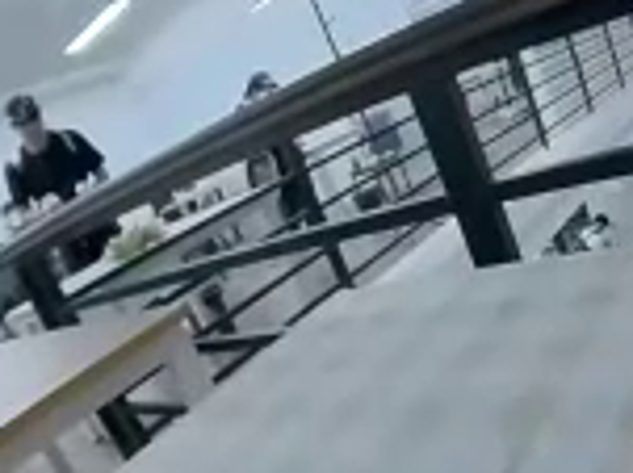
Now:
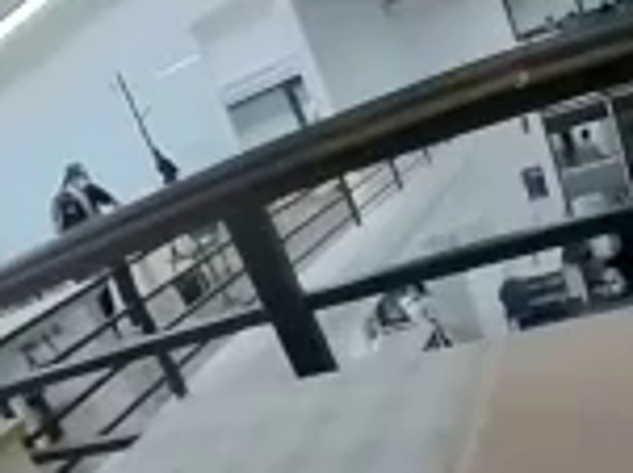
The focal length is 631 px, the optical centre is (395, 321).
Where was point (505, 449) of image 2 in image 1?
out of view
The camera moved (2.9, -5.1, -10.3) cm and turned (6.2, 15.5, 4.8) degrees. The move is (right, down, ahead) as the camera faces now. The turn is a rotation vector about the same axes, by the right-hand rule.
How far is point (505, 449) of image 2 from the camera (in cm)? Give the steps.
Same point in image 1: out of view, so can't triangulate
Depth ≈ 45.7 cm
